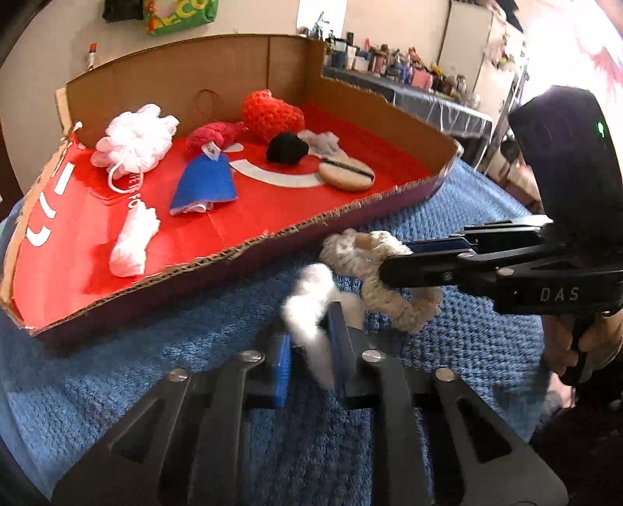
Q1. depth from camera for the fluffy white puff at pixel [307, 311]
I need it in cm. Just the number.
A1. 10.8

Q2. Please determine whether the spot at pixel [214, 281] is closer to the camera than the spot at pixel [513, 278].
A2. no

Q3. The spot at pixel [212, 259] — depth in cm? Just the number.
A3. 10.0

Q4. Work out how far the spot at pixel [363, 79] is from the camera's viewpoint. I need it in cm. Just the number.
A4. 80.7

Q5. Which is at less depth: the spot at pixel [270, 60] or the spot at pixel [319, 450]?
A5. spot at pixel [319, 450]

